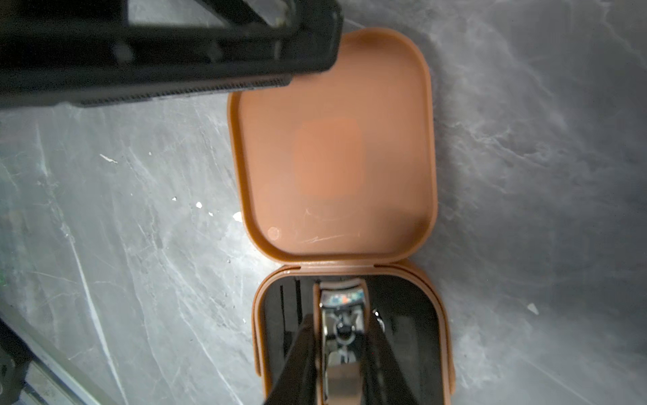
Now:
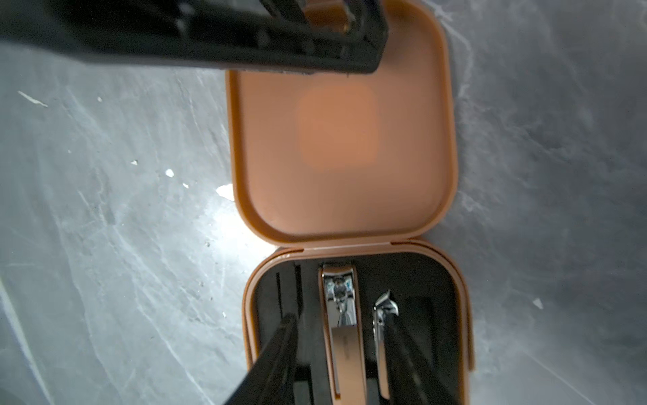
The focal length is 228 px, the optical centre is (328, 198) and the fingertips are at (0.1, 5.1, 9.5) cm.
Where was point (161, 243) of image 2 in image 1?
[195, 262]
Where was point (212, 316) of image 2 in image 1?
[235, 322]
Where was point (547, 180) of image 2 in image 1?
[525, 184]
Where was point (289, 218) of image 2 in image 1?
[288, 236]
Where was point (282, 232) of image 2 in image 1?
[283, 248]
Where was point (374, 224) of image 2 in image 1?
[360, 247]
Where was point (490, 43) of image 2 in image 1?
[451, 66]
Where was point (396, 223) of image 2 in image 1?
[381, 248]
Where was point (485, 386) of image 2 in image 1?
[485, 394]
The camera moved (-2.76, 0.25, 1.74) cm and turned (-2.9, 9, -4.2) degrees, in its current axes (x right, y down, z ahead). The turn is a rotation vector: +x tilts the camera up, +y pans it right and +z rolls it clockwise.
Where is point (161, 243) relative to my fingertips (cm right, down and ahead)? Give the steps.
Same point in image 1: (195, 262)
Lens distortion: small
With the camera's turn undone = (195, 262) rotated by (2.9, -9, 4.2) degrees = (139, 244)
Parallax in x = 139 − 161 = -22 px
Pixels from centre = 139 − 328 = -189 px
Depth = (focal length × move right − pixels from centre × move ahead) / parallax = (228 × (-2.76) − (-189) × 1.74) / (-22) = (-629.28 − (-328.86)) / (-22) = -300.42 / (-22) = 13.7 cm
Right of the camera ≈ -10.2 cm
Down from the camera ≈ 2.5 cm
Offset = (right, down, depth) − fingertips = (-10.2, 2.5, 13.7) − (0.1, 5.1, 9.5) = (-10.3, -2.6, 4.2) cm
Would the fingertips close on that exact spot? no
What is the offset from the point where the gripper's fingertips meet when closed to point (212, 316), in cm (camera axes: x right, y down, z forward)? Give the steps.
Same point in image 1: (235, 322)
Lens distortion: small
With the camera's turn undone = (235, 322) rotated by (2.9, -9, 4.2) degrees = (184, 308)
Parallax in x = 184 − 212 = -28 px
Pixels from centre = 184 − 328 = -144 px
Depth = (focal length × move right − pixels from centre × move ahead) / parallax = (228 × (-2.76) − (-144) × 1.74) / (-28) = (-629.28 − (-250.56)) / (-28) = -378.72 / (-28) = 13.5 cm
Right of the camera ≈ -6.9 cm
Down from the camera ≈ 6.5 cm
Offset = (right, down, depth) − fingertips = (-6.9, 6.5, 13.5) − (0.1, 5.1, 9.5) = (-7.0, 1.4, 4.0) cm
Would the fingertips close on that exact spot? no
